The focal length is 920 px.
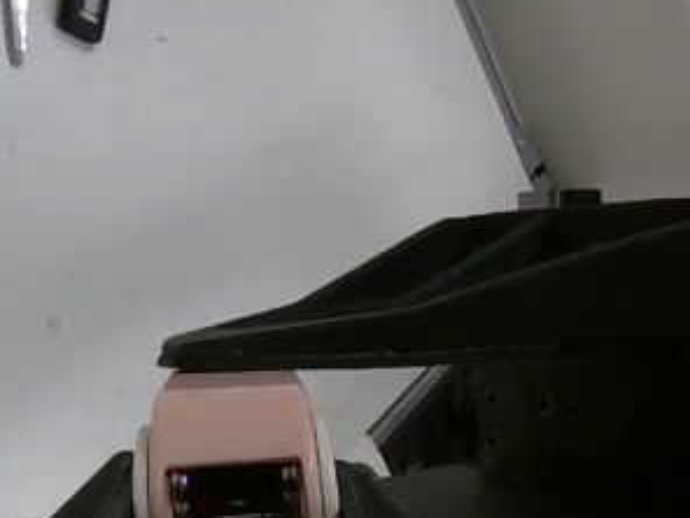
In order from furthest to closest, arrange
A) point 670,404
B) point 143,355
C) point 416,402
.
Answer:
1. point 416,402
2. point 143,355
3. point 670,404

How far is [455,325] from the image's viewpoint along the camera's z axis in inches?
5.83

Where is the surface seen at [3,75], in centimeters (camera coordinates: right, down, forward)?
(-16.0, -8.5, 43.1)

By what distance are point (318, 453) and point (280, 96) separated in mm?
465

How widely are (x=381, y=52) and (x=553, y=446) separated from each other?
511mm

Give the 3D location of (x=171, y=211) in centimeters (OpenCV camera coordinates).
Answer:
(-9.3, -2.5, 48.8)

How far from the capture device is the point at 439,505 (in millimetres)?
173

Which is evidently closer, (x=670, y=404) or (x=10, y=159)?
(x=670, y=404)

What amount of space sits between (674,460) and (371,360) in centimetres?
6.4

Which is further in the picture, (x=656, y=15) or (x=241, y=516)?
(x=656, y=15)

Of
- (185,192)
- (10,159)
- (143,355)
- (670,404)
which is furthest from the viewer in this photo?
(185,192)

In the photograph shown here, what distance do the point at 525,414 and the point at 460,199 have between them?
0.518 m

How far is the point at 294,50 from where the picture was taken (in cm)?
59.7

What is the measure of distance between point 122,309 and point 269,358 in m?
0.316

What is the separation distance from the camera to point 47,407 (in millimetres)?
406

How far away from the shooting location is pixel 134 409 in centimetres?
44.1

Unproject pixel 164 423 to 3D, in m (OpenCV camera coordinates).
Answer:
(-0.026, 0.024, 0.130)

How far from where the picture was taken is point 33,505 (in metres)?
0.388

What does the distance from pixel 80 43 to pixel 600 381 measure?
0.365 m

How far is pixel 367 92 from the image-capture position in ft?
2.113

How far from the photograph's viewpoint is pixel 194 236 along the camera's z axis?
1.630 feet

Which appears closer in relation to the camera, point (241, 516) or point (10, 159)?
point (241, 516)

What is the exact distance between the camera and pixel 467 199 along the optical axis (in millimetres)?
714
